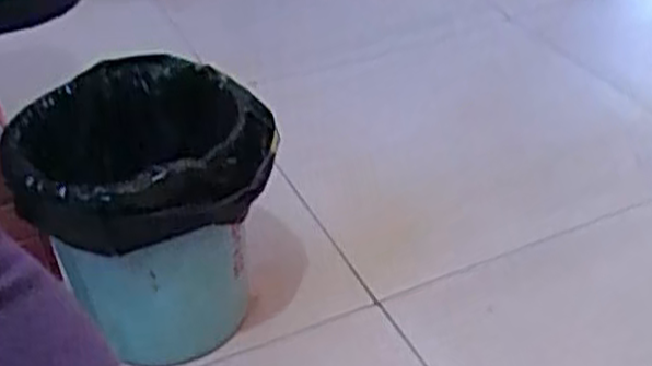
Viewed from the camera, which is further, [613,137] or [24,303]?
[613,137]

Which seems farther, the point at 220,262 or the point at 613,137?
the point at 613,137

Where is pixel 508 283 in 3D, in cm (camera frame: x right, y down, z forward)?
(23.0, 12.7, 108.3)

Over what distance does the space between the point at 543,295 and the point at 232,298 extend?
0.383m

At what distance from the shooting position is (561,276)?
3.636 feet

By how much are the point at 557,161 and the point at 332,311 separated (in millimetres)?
585

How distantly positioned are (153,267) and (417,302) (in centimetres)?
34.5

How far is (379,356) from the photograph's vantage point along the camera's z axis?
101.5 centimetres

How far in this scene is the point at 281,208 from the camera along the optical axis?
49.27 inches

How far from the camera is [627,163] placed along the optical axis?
151.1 centimetres

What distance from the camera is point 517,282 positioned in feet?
3.562

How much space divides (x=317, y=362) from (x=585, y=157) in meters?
0.714

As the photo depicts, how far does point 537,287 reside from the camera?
107.7 cm

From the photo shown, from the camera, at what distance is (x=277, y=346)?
3.468 feet

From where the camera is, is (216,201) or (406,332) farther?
(406,332)

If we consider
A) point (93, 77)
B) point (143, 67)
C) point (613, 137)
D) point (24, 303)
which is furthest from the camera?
point (613, 137)

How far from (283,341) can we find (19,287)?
2.796 feet

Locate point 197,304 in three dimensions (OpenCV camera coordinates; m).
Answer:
(-0.150, 0.142, 1.016)

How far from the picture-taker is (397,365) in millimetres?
998

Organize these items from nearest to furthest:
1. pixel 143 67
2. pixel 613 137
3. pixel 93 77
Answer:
1. pixel 93 77
2. pixel 143 67
3. pixel 613 137

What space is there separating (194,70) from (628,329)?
0.598 metres

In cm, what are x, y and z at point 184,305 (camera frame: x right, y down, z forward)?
(-16.4, 14.2, 100.8)

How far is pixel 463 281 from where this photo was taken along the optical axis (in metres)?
1.106
